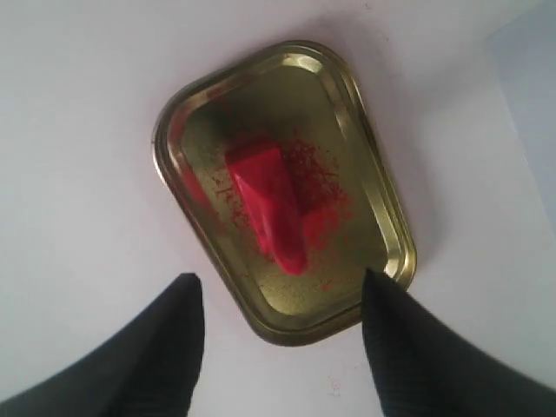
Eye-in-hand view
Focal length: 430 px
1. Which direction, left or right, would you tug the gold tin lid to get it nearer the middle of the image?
Left.
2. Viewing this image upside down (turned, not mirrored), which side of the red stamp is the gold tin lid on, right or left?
Left.
